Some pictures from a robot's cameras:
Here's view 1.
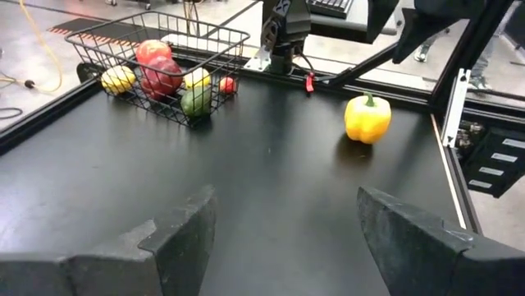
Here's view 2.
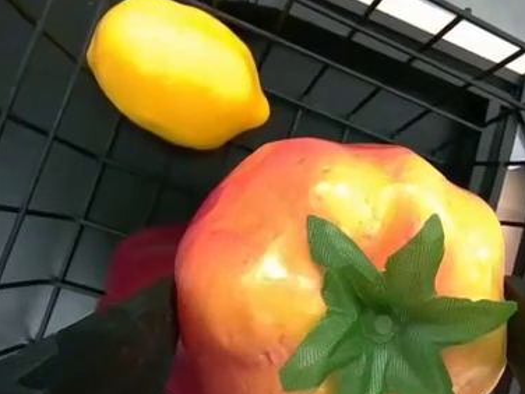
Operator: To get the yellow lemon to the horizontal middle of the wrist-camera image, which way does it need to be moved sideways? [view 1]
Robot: Right.
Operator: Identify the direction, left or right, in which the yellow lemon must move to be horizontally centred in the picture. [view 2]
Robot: Right.
